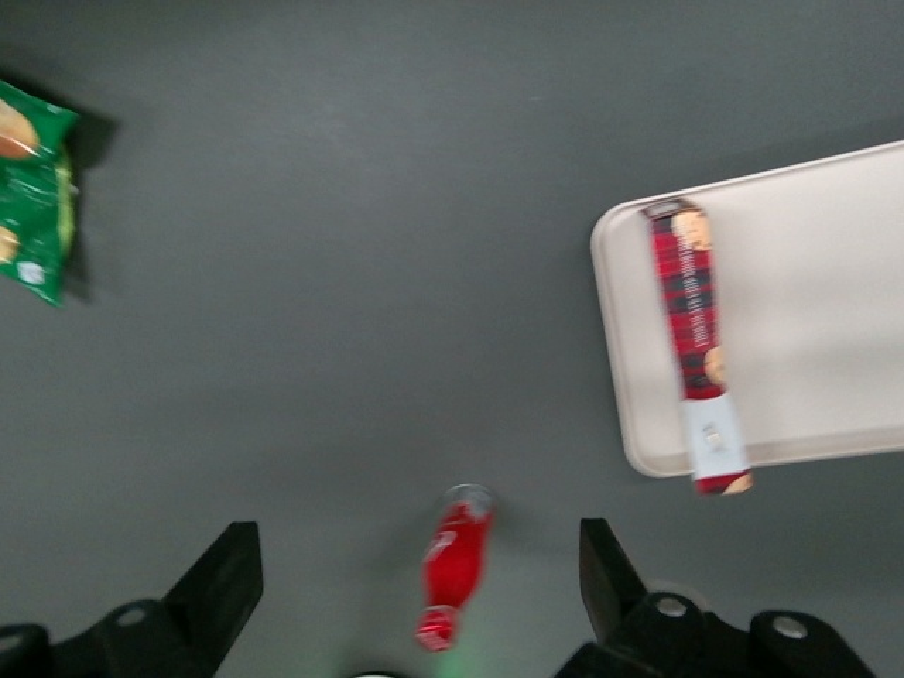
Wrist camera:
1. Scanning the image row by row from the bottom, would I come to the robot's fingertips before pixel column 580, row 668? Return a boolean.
False
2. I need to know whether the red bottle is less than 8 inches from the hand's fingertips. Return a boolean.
False
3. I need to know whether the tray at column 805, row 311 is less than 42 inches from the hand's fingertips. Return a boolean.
True
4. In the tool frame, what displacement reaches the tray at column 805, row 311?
12.5 inches to the right / 1.2 inches up / 12.4 inches forward
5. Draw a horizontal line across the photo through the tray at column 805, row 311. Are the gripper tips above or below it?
Below
